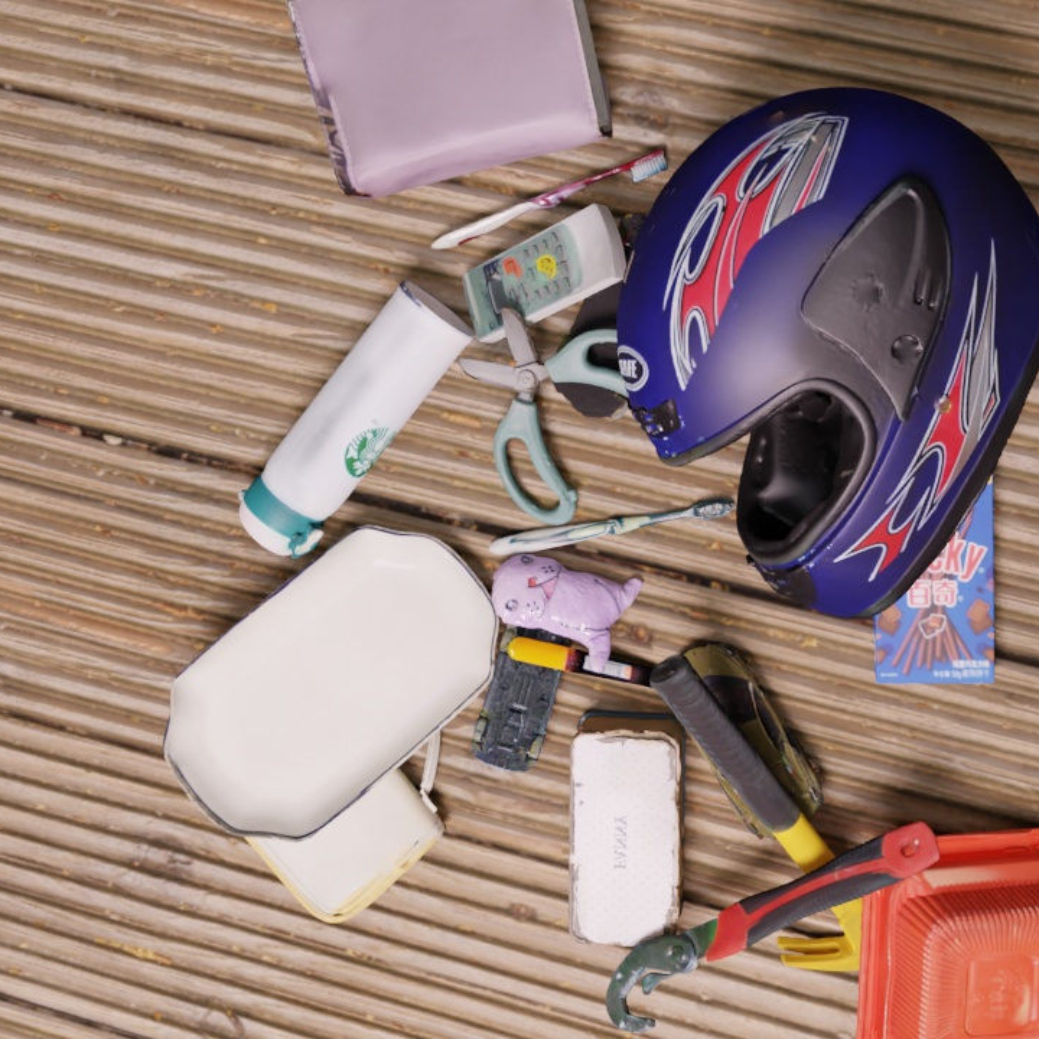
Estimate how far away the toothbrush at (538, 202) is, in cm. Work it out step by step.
Edge pixels: (434, 249), (666, 157)
Physical span across the view ≈ 18.5 cm
Span in pixels = √((666 - 434)² + (249 - 157)²) = 250 px
Focal length ≈ 1320 px
Depth = focal length · physical span / span in pixels = 1320 · 18.5 / 250 = 97.7 cm
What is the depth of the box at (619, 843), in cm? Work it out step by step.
Edge pixels: (628, 711), (623, 947)
Physical span across the view ≈ 18.0 cm
Span in pixels = √((628 - 623)² + (947 - 711)²) = 236 px
Depth = focal length · physical span / span in pixels = 1320 · 18.0 / 236 = 100.7 cm
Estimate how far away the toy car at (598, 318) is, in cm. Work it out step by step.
Edge pixels: (612, 211), (585, 416)
Physical span across the view ≈ 15.1 cm
Span in pixels = √((612 - 585)² + (416 - 211)²) = 207 px
Depth = focal length · physical span / span in pixels = 1320 · 15.1 / 207 = 96.3 cm
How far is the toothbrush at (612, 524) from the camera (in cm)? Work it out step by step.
Edge pixels: (489, 549), (735, 504)
Physical span across the view ≈ 18.9 cm
Span in pixels = √((735 - 489)² + (549 - 504)²) = 250 px
Depth = focal length · physical span / span in pixels = 1320 · 18.9 / 250 = 99.8 cm
